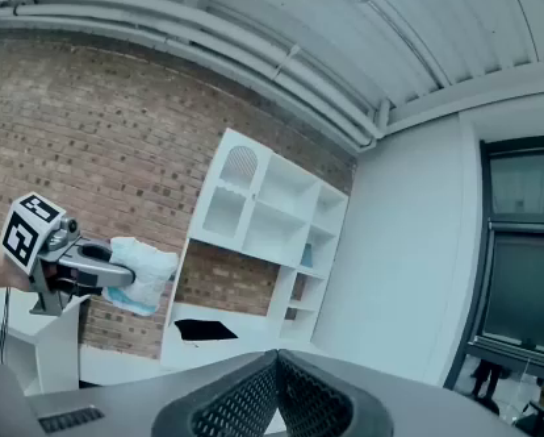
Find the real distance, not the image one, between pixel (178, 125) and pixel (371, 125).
1.46 m

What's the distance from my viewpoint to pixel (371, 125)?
1.49 m

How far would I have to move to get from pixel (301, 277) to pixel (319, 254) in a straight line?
0.28 m

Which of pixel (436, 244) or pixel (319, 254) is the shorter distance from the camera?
pixel (436, 244)

